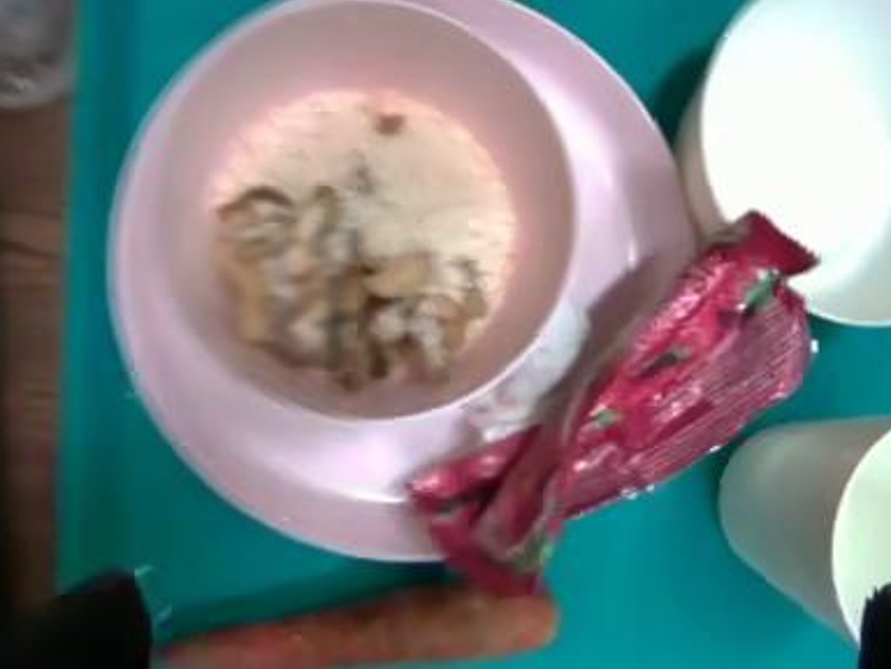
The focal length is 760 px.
How far should the jaws open to grab the carrot? Give it in millimetres.
Answer:
18 mm.
Camera distance of the red-and-silver foil wrapper?
[1] 212 mm [2] 133 mm
Answer:
[1]
Need to know how long the carrot is before moving on.
[1] 226 mm [2] 64 mm [3] 120 mm
Answer:
[3]
